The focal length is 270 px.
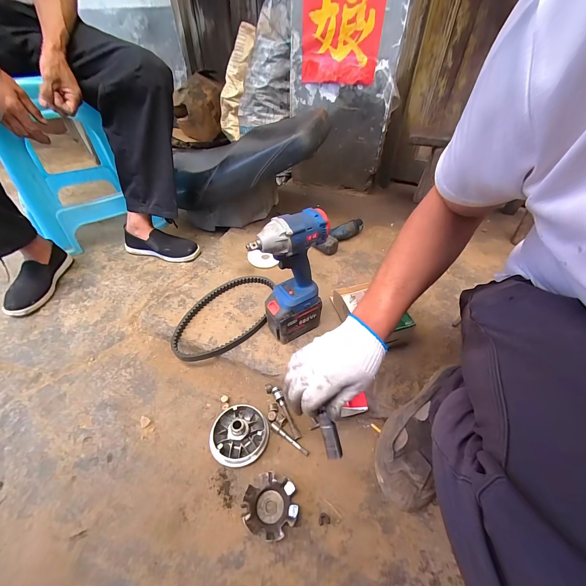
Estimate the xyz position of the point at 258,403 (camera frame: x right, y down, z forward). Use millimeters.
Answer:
(-72, 226, 554)

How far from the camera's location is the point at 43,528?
0.411m

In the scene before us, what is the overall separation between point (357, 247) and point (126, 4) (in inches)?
96.66

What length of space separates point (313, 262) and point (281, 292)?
0.946ft

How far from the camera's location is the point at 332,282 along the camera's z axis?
2.468ft

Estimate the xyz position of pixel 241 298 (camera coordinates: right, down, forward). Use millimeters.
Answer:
(-138, 16, 719)

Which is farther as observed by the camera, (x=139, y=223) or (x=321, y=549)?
(x=139, y=223)

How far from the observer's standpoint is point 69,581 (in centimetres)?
36.7

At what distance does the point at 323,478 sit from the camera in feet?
1.489

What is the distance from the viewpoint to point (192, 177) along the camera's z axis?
34.11 inches

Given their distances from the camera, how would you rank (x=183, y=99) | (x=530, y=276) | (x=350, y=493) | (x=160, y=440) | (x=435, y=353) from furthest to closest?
(x=183, y=99) > (x=435, y=353) > (x=160, y=440) > (x=350, y=493) > (x=530, y=276)

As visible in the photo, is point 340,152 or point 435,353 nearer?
point 435,353

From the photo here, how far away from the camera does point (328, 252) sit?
83.4 cm

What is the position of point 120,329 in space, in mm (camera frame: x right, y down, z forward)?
(-444, 94, 693)

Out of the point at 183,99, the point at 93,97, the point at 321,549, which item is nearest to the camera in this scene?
the point at 321,549

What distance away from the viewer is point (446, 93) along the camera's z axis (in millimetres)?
1004

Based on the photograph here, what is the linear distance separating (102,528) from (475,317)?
593 millimetres

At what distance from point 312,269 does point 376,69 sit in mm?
709

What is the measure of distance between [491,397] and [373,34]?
112.0cm

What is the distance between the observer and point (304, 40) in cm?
91.6

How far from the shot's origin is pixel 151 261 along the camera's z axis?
89.5cm

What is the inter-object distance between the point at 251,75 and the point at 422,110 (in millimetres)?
781
